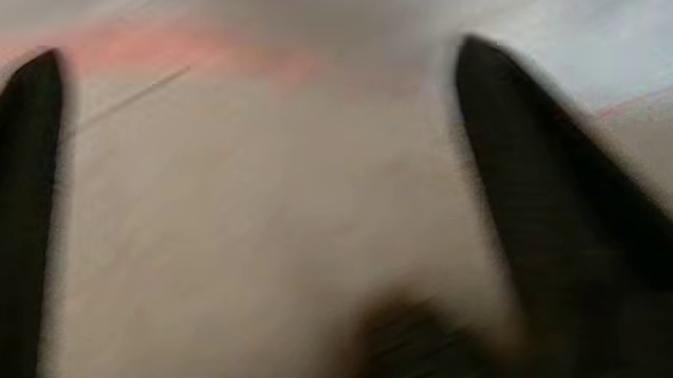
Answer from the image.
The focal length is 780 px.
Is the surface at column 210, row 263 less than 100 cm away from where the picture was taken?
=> Yes
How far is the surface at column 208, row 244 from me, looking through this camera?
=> Roughly 52.8 cm.
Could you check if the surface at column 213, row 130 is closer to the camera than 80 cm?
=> Yes
